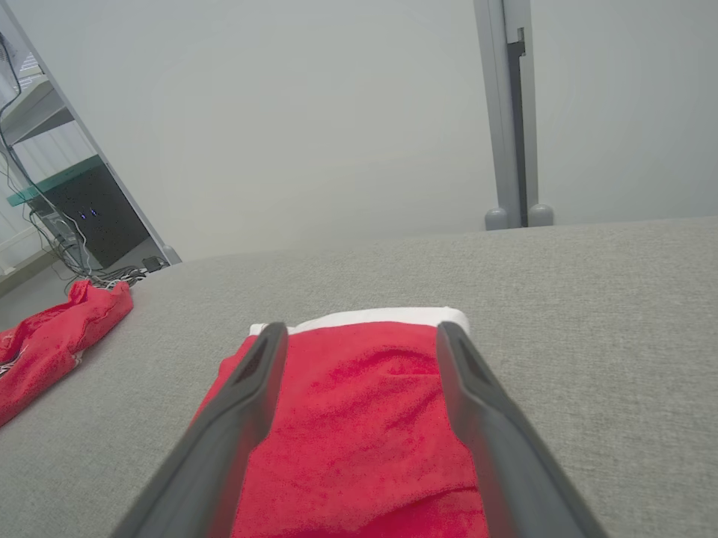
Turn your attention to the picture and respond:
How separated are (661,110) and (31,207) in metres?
2.42

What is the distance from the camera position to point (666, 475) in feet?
0.46

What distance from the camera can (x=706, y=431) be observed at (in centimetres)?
14.8

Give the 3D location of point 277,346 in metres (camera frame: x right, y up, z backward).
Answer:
(-0.021, -0.020, -0.092)

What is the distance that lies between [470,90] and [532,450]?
61.2 centimetres

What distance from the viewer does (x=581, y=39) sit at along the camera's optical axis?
0.49 m

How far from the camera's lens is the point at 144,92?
81.5 centimetres

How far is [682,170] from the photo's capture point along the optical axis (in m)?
0.52

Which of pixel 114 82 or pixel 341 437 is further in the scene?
pixel 114 82

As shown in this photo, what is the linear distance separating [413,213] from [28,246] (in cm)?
299.4

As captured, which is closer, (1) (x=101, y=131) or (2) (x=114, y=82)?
(2) (x=114, y=82)

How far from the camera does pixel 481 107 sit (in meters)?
0.59

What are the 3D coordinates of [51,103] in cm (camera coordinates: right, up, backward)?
(-98.6, 53.2, -118.8)

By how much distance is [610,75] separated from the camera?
0.50 meters

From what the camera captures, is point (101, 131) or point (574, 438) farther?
point (101, 131)

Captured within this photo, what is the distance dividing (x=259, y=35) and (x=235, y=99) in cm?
13.3

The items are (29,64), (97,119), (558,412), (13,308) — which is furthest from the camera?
(13,308)

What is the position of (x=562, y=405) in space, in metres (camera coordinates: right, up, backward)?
(0.102, -0.068, -0.179)

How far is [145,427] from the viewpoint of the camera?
0.26 m

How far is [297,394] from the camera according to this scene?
0.16m

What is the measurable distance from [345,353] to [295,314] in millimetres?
167

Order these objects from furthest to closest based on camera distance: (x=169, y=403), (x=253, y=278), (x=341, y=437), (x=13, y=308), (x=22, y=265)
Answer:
(x=22, y=265), (x=13, y=308), (x=253, y=278), (x=169, y=403), (x=341, y=437)

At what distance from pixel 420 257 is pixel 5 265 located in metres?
3.15
